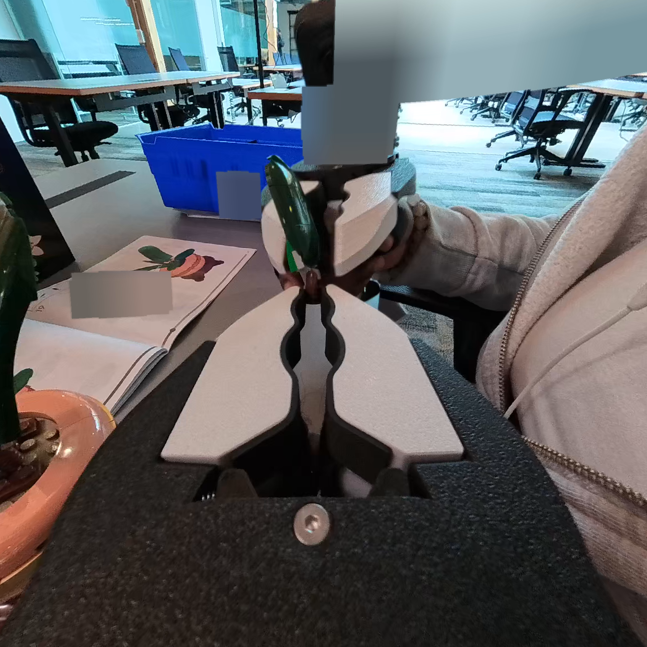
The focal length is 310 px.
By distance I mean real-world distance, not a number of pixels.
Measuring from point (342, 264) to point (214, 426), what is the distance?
0.080 meters

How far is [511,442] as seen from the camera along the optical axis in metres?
0.068

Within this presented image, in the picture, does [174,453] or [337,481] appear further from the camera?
[337,481]

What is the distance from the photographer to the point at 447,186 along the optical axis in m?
2.792

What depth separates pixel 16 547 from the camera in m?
0.102

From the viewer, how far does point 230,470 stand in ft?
0.201

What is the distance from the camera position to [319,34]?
6.64 inches

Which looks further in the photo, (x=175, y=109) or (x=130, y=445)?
(x=175, y=109)

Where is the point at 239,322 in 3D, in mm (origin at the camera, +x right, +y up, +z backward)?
(-29, 0, -102)

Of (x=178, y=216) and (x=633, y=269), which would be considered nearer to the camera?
(x=633, y=269)

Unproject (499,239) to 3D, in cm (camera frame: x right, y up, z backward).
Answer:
(15.3, 7.5, -27.4)

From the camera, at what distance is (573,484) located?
0.445 ft

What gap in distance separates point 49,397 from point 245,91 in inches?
174.51

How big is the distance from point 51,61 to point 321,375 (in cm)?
577.5

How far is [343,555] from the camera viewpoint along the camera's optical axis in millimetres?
48

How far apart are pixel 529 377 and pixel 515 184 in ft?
11.050

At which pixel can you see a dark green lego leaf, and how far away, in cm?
(295, 214), 12.1 cm

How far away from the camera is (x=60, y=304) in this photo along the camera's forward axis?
0.300 meters
